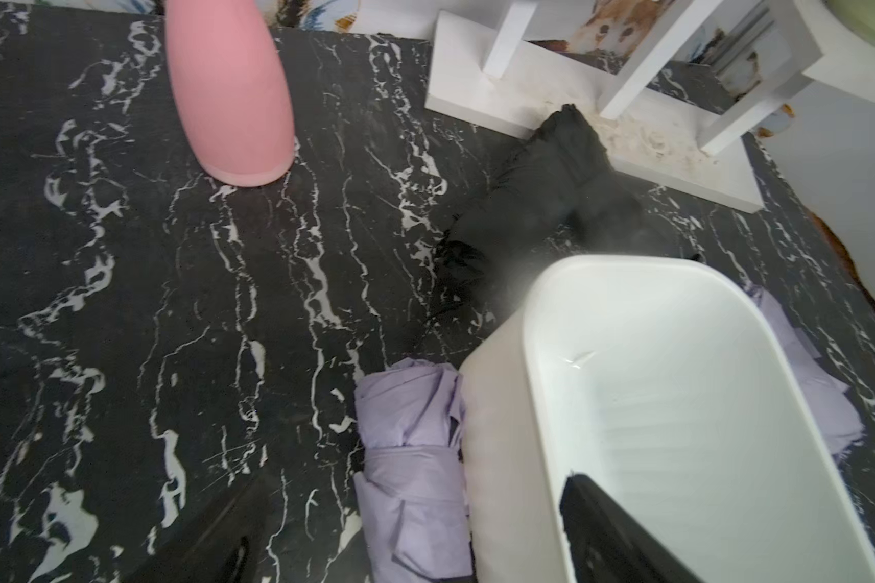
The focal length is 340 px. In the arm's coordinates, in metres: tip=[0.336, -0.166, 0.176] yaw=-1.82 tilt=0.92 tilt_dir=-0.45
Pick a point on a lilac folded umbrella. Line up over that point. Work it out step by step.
Lilac folded umbrella: pixel (415, 478)
Going straight down, the gripper lands at: (368, 478)
Error right in the picture ≈ 0.025 m
Error up in the picture ≈ 0.000 m
Picture right, in the arm's axes = (cos(yaw), sin(yaw)) = (cos(-1.82), sin(-1.82)) = (-0.247, -0.969)
Picture up, in the arm's axes = (-sin(yaw), cos(yaw)) = (0.969, -0.247)
Move = error right * picture right + error up * picture up = 0.025 * (-0.247, -0.969) + 0.000 * (0.969, -0.247) = (-0.006, -0.024) m
New position = tip + move = (0.336, -0.166) + (-0.006, -0.024) = (0.330, -0.190) m
Distance to move = sqrt((-0.006)^2 + (-0.024)^2) = 0.025 m
Lined up before moving (within 0.02 m)? 0.025 >= 0.02, so no
